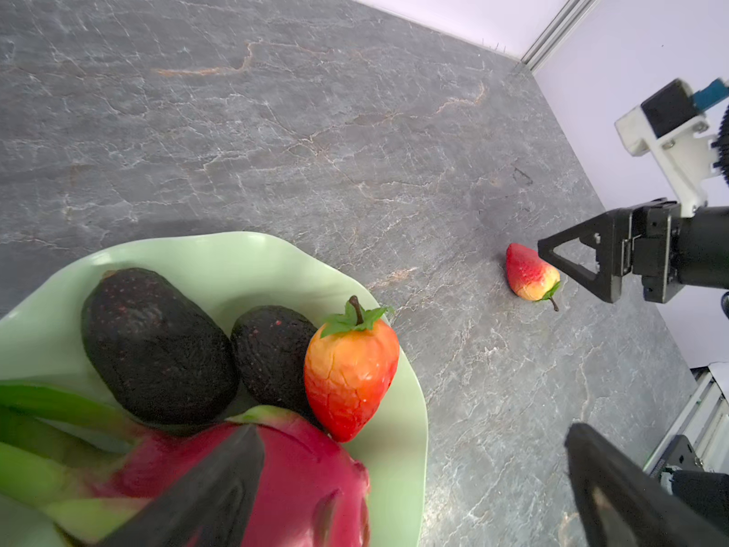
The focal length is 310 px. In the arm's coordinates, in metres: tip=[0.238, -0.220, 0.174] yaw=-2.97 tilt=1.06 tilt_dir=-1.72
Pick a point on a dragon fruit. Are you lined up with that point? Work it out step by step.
Dragon fruit: at (306, 477)
Going straight down, the gripper lands at: (324, 449)
Offset right in the picture ≈ -0.009 m
Offset up in the picture ≈ -0.011 m
Picture right, in the arm's axes = (cos(yaw), sin(yaw)) = (cos(-2.97), sin(-2.97)) = (-0.985, -0.171)
Picture up, in the arm's axes = (-sin(yaw), cos(yaw)) = (0.171, -0.985)
Move = offset right * picture right + offset up * picture up = -0.009 * (-0.985, -0.171) + (-0.011) * (0.171, -0.985) = (0.007, 0.012) m
Target = tip + move = (0.238, -0.220) + (0.007, 0.012) = (0.245, -0.208) m
Distance to move = sqrt(0.007^2 + 0.012^2) = 0.014 m
Lined up (within 0.02 m)? 0.014 < 0.02, so yes
